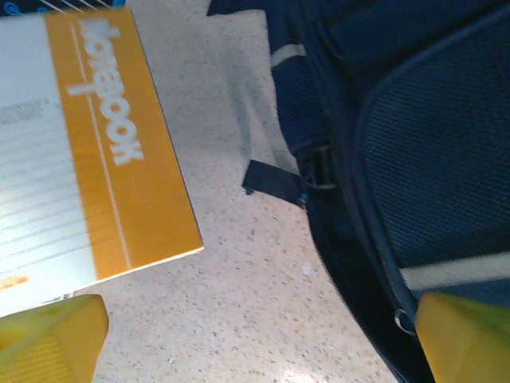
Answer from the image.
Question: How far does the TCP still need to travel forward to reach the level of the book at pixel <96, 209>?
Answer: roughly 92 mm

